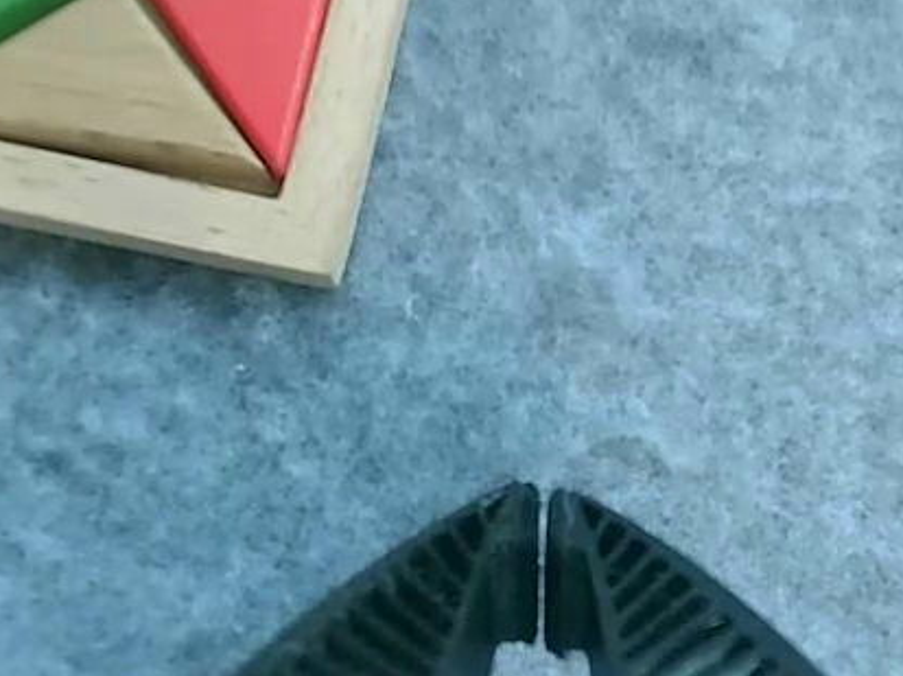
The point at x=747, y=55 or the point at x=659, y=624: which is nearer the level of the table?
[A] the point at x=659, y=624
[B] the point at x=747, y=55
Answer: B
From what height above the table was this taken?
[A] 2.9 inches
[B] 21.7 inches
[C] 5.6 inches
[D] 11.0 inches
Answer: C
